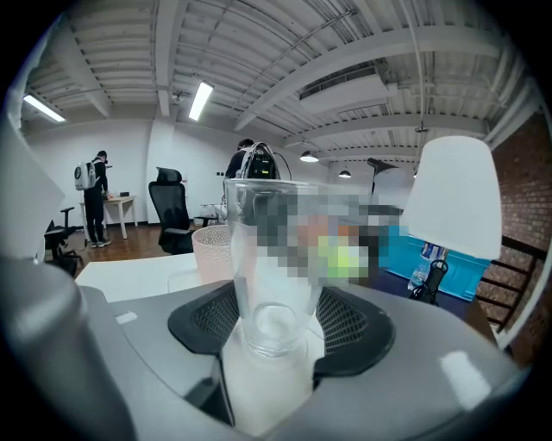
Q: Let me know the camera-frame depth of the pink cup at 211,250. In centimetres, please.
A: 12 cm
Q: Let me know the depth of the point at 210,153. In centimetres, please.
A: 322 cm
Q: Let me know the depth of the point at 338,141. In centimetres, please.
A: 398 cm
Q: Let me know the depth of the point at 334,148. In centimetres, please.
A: 465 cm
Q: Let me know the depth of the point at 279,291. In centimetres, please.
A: 8 cm
